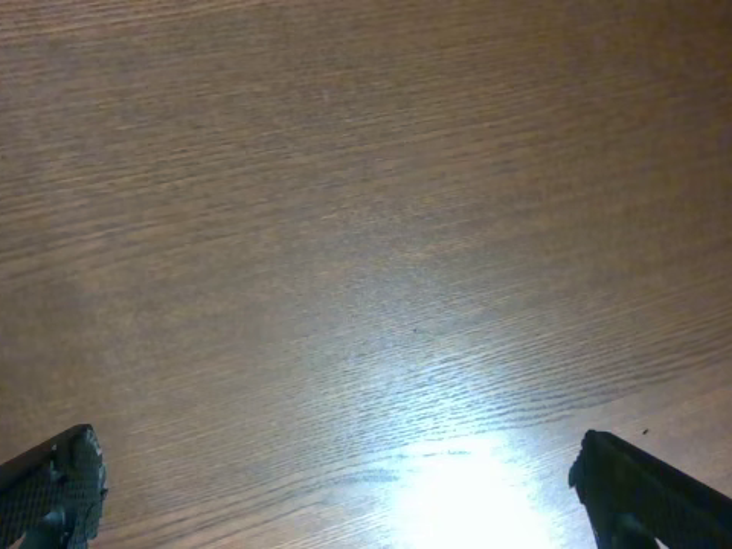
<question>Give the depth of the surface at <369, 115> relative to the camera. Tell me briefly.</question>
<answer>Depth: 25.9 centimeters.</answer>
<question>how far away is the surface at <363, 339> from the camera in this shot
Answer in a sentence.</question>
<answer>Its depth is about 28.3 centimeters.</answer>
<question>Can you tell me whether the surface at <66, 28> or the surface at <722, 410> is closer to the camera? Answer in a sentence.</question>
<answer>The closer one is the surface at <66, 28>.</answer>
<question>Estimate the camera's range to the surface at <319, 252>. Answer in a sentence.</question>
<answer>It's 26.5 centimeters away.</answer>
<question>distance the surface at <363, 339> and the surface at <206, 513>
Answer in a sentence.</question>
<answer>It's about 13.2 centimeters.</answer>
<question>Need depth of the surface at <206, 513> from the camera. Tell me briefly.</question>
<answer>27.4 centimeters or so.</answer>
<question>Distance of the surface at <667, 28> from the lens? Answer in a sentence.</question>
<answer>It's roughly 30.5 centimeters from the lens.</answer>
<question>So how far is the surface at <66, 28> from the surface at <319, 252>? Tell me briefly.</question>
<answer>~15.5 centimeters</answer>
